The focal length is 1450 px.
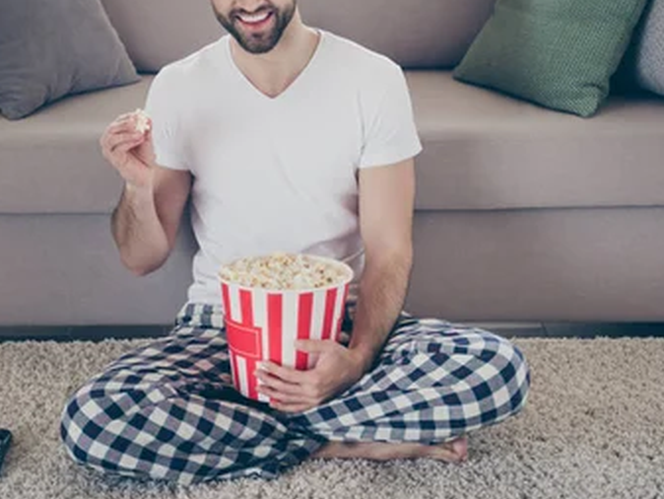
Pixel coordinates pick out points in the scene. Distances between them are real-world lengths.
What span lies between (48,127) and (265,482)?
2.83 ft

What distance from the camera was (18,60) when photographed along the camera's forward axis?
2714mm

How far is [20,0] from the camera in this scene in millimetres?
2728

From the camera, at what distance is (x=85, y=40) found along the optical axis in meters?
2.82

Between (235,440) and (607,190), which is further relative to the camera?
(607,190)

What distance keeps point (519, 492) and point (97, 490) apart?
62 cm

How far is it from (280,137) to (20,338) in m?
0.86

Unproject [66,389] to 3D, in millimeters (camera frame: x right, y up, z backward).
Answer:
(-464, -244, -2508)

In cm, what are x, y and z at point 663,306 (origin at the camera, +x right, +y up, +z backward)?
(62, -11, -277)

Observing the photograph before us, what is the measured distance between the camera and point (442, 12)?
10.1 feet

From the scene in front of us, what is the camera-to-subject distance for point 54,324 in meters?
2.75

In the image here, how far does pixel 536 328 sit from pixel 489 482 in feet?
2.34

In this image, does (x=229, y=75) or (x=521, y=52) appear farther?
(x=521, y=52)

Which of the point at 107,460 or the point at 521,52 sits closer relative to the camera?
the point at 107,460

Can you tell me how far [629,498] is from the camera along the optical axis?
2.14 m

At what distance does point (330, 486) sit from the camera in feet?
7.04

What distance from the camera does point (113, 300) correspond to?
2.72 meters

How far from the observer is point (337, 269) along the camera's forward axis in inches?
80.8

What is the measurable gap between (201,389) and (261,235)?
10.3 inches

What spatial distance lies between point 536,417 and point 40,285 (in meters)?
0.96

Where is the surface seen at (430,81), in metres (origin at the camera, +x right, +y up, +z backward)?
(0.20, 0.34, -2.98)
